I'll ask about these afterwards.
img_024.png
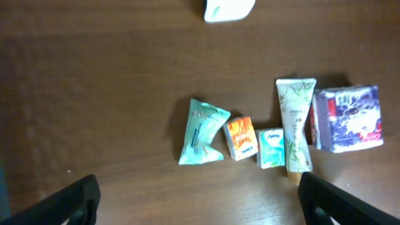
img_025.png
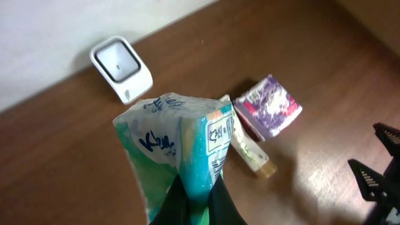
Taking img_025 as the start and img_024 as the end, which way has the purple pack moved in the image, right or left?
Right
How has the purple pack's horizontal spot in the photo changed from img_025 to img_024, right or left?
Right
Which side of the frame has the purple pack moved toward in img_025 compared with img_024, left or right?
Left
